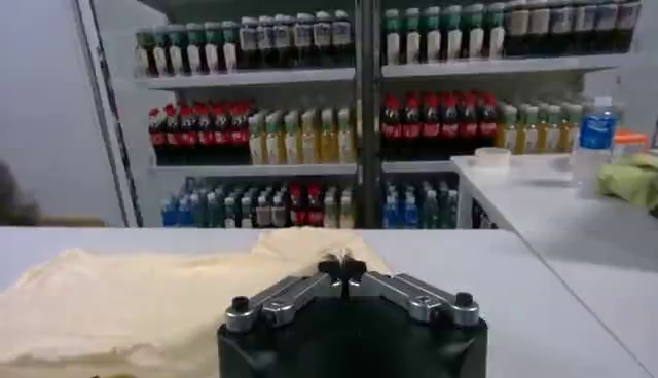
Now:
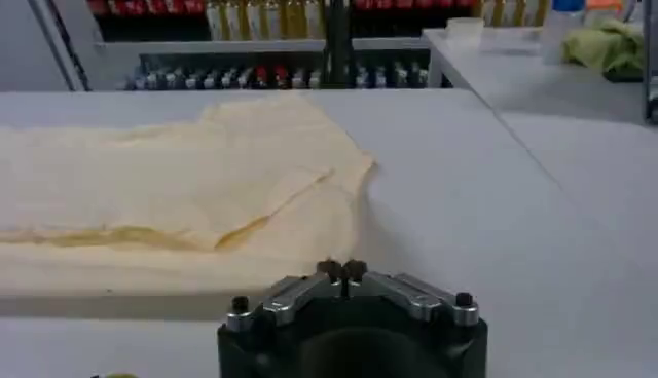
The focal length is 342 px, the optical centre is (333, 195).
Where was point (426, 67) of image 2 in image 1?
[455, 188]
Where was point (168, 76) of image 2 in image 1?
[209, 194]
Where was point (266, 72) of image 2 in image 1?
[300, 192]
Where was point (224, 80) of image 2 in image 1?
[260, 199]
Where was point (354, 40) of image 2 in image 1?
[384, 164]
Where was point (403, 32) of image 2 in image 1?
[432, 156]
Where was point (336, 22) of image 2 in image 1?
[367, 149]
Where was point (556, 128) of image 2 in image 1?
[617, 283]
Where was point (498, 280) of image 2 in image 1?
out of view
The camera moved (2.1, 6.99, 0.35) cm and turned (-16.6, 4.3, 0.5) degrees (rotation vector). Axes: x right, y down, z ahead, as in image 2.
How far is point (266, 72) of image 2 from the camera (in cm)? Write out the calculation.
In image 1: (300, 192)
Lens distortion: small
Corrected for the turn = (300, 192) rotated by (16.6, -4.3, -0.5) degrees = (271, 90)
Disparity in y = 90 - 72 = 18 px
Pixels from centre = 90 - 195 = -105 px
Depth = (focal length * move down - pixels from centre * move ahead) / disparity = (342 * 6.99 - (-105) * 0.35) / 18 = (2390.58 - (-36.75)) / 18 = 2427.33 / 18 = 134.9 cm
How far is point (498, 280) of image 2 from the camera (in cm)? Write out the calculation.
In image 1: out of view, so can't triangulate
Depth by eye ~ 25.8 cm
